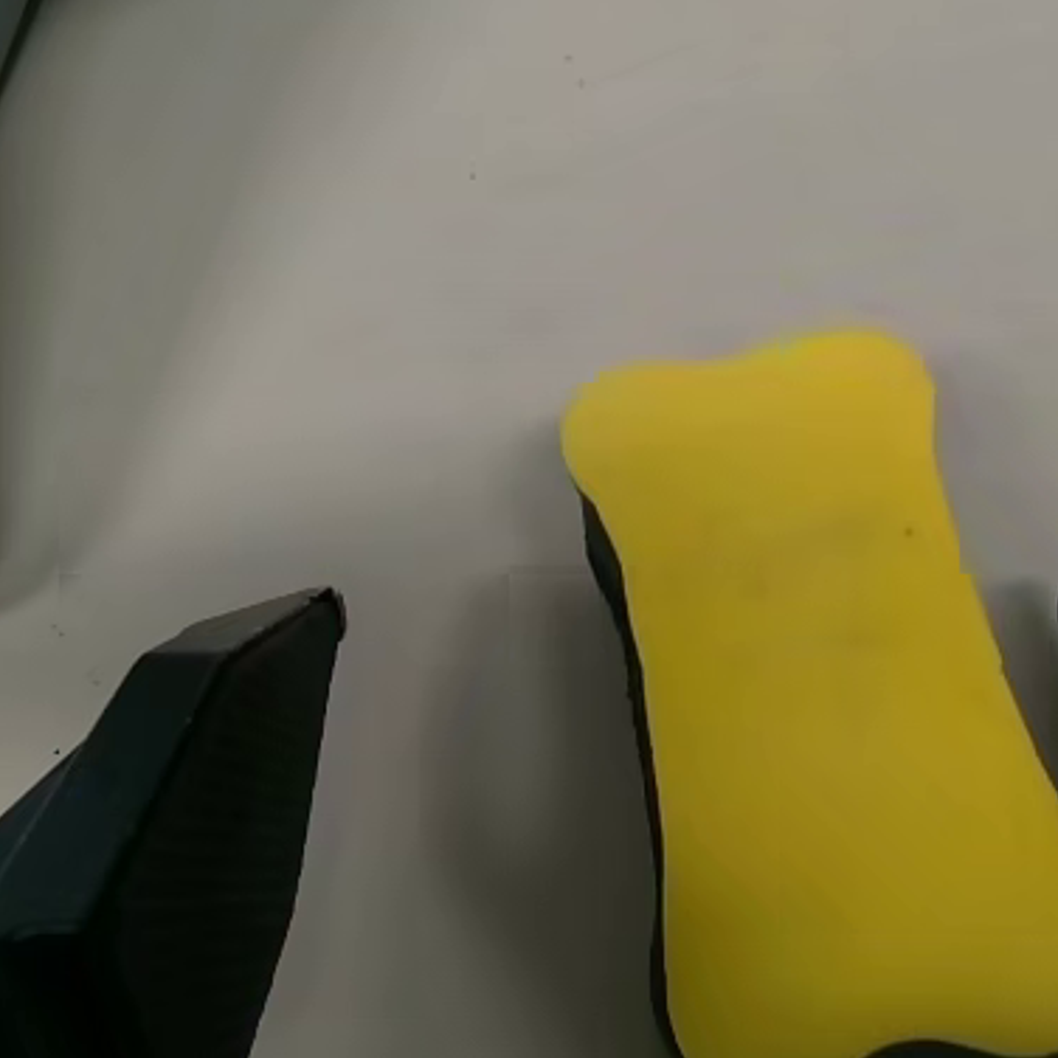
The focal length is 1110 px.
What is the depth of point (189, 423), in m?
0.139
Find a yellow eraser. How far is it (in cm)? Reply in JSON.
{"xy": [884, 896], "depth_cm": 8.6}
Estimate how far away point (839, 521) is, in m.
0.104
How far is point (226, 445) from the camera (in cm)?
13.7
